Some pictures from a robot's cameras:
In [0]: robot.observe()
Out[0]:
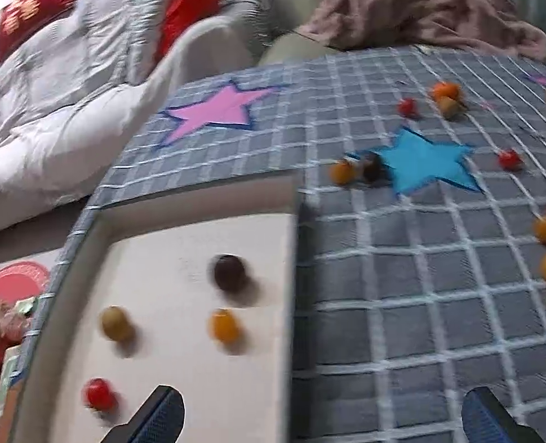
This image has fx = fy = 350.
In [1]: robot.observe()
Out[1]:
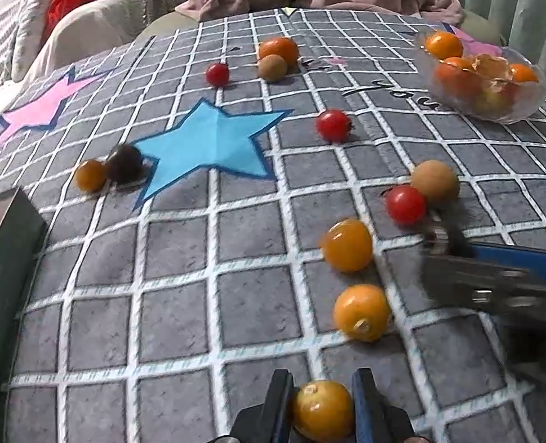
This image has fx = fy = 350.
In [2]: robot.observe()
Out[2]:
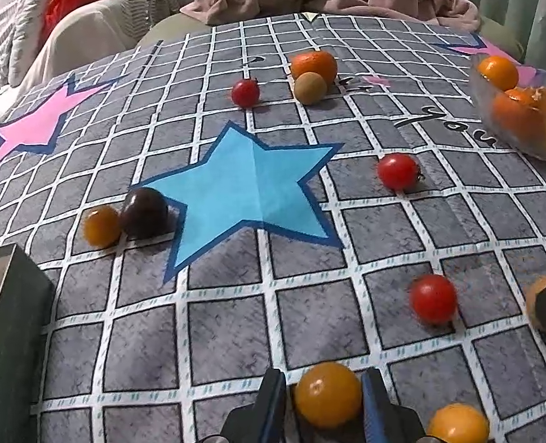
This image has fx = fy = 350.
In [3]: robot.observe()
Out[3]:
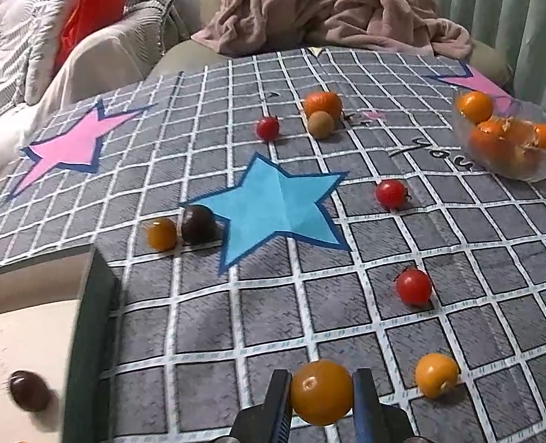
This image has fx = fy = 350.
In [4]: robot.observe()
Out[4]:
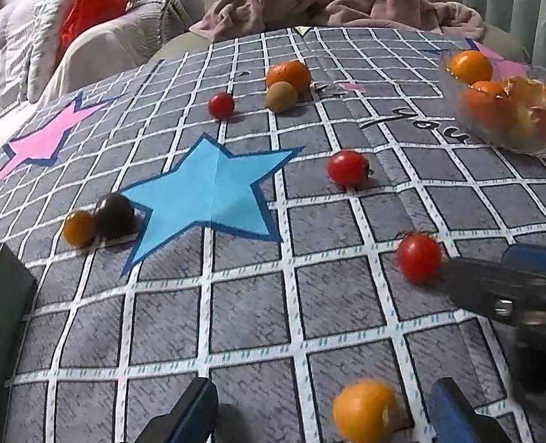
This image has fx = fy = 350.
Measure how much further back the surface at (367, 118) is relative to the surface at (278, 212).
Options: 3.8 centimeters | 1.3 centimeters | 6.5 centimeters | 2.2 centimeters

6.5 centimeters

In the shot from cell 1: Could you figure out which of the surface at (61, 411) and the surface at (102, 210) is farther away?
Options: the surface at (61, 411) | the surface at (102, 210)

the surface at (102, 210)

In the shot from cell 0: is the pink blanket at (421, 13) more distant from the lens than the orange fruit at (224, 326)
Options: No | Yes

Yes

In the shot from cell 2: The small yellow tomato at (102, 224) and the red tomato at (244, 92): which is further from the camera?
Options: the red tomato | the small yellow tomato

the red tomato

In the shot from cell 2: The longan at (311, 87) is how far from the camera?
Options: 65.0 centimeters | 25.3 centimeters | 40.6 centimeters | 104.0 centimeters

25.3 centimeters

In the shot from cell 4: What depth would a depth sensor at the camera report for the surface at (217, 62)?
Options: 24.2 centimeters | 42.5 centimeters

42.5 centimeters

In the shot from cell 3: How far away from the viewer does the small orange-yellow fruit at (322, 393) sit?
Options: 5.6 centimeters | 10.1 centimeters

10.1 centimeters

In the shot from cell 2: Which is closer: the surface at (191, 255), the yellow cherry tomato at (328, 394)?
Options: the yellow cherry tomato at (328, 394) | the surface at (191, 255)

the yellow cherry tomato at (328, 394)

